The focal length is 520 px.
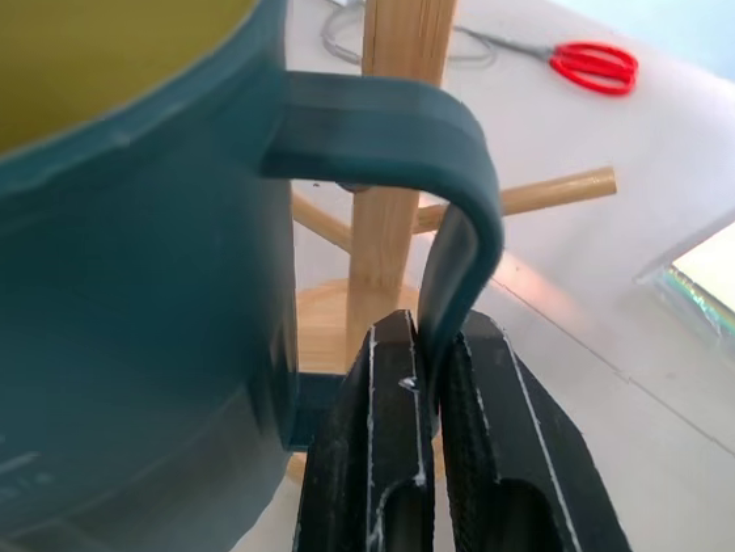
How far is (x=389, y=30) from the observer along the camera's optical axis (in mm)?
125

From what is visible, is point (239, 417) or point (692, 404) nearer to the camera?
point (239, 417)

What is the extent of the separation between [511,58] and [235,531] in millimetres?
479

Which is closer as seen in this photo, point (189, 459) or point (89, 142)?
point (89, 142)

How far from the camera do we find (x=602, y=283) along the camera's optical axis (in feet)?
1.038

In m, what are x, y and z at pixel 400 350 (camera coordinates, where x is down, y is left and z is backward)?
(0.011, -0.005, -0.074)

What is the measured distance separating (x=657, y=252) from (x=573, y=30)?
0.307 m

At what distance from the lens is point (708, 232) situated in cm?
34.8

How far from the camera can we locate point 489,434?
0.204ft

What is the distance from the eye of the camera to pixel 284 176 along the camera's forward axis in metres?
0.063

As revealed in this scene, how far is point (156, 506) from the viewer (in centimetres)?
8.3

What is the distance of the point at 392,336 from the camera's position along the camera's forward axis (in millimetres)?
78

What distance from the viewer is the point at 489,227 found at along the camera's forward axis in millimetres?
65

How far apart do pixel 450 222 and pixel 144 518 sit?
2.64 inches

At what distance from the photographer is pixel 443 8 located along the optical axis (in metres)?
0.124

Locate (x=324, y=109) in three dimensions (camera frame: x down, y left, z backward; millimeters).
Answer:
(-21, 5, -64)

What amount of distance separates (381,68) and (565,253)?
0.235 m

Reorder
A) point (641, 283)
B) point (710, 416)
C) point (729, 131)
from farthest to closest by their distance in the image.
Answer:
point (729, 131) > point (641, 283) > point (710, 416)

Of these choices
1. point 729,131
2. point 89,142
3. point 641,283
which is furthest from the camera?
point 729,131

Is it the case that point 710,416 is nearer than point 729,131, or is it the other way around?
point 710,416

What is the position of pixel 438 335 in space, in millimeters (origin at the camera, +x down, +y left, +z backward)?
(9, -10, -77)

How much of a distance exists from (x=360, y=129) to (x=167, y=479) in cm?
6.0
